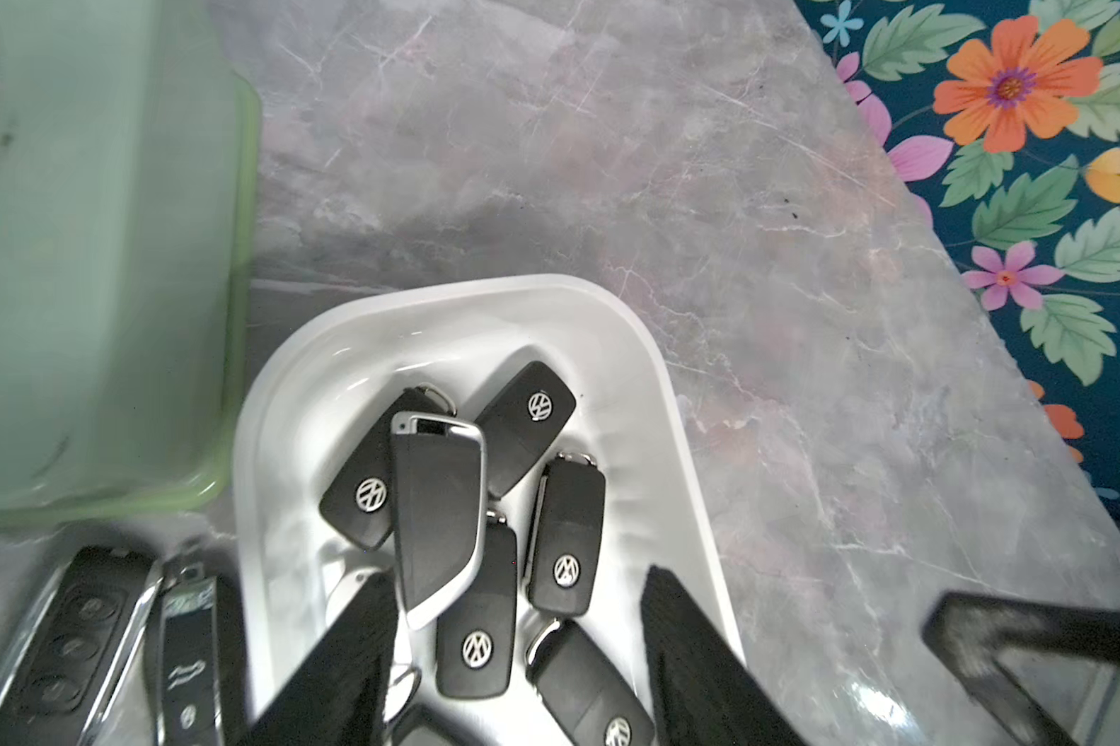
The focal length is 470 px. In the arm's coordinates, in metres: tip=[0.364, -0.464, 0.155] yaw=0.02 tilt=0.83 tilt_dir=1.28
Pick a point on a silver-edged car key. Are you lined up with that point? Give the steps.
Silver-edged car key: pixel (439, 515)
Spot straight below the gripper: (449, 542)
Error right in the image ~ -0.004 m
Error up in the image ~ 0.009 m
Image right, in the arm's axes = (cos(yaw), sin(yaw)) = (cos(0.02), sin(0.02)) = (1.000, 0.020)
Image up, in the arm's axes = (-sin(yaw), cos(yaw)) = (-0.020, 1.000)
Move = error right * image right + error up * image up = -0.004 * (1.000, 0.020) + 0.009 * (-0.020, 1.000) = (-0.004, 0.009) m
Goal = tip + move = (0.364, -0.464) + (-0.004, 0.009) = (0.360, -0.455) m
Distance to move = sqrt((-0.004)**2 + 0.009**2) = 0.010 m
Lined up (within 0.02 m)? 0.010 < 0.02, so yes
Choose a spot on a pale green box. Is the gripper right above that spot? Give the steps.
Pale green box: pixel (55, 266)
Spot straight below the gripper: (449, 542)
Error right in the image ~ -0.107 m
Error up in the image ~ 0.066 m
Image right, in the arm's axes = (cos(yaw), sin(yaw)) = (cos(0.02), sin(0.02)) = (1.000, 0.020)
Image up, in the arm's axes = (-sin(yaw), cos(yaw)) = (-0.020, 1.000)
Move = error right * image right + error up * image up = -0.107 * (1.000, 0.020) + 0.066 * (-0.020, 1.000) = (-0.108, 0.064) m
Goal = tip + move = (0.364, -0.464) + (-0.108, 0.064) = (0.256, -0.400) m
Distance to move = sqrt((-0.108)**2 + 0.064**2) = 0.126 m
Lined up (within 0.02 m)? 0.126 >= 0.02, so no
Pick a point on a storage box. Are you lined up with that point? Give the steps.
Storage box: pixel (622, 386)
Spot straight below the gripper: (449, 542)
Error right in the image ~ 0.079 m
Error up in the image ~ 0.060 m
Image right, in the arm's axes = (cos(yaw), sin(yaw)) = (cos(0.02), sin(0.02)) = (1.000, 0.020)
Image up, in the arm's axes = (-sin(yaw), cos(yaw)) = (-0.020, 1.000)
Move = error right * image right + error up * image up = 0.079 * (1.000, 0.020) + 0.060 * (-0.020, 1.000) = (0.078, 0.062) m
Goal = tip + move = (0.364, -0.464) + (0.078, 0.062) = (0.442, -0.402) m
Distance to move = sqrt(0.078**2 + 0.062**2) = 0.100 m
Lined up (within 0.02 m)? 0.100 >= 0.02, so no
